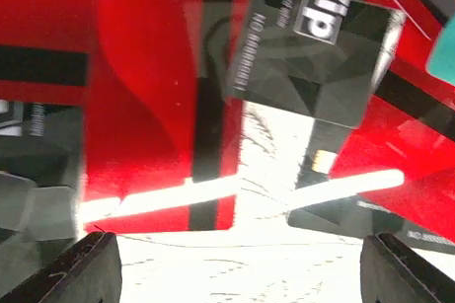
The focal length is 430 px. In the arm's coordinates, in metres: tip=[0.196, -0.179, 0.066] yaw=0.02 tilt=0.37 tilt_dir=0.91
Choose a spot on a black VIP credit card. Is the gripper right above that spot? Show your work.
Black VIP credit card: pixel (312, 35)
Spot straight below the gripper: (203, 173)
Gap right in the image ≈ 0.040 m
Gap up in the image ≈ 0.047 m
Image right, in the arm's axes = (cos(yaw), sin(yaw)) = (cos(0.02), sin(0.02)) = (1.000, 0.020)
Image up, in the arm's axes = (-sin(yaw), cos(yaw)) = (-0.020, 1.000)
Move = gap right × image right + gap up × image up = 0.040 × (1.000, 0.020) + 0.047 × (-0.020, 1.000) = (0.039, 0.048) m
New position = tip + move = (0.196, -0.179) + (0.039, 0.048) = (0.235, -0.131) m
Distance to move = √(0.039² + 0.048²) = 0.062 m
Lined up (within 0.02 m)? 0.062 ≥ 0.02, so no
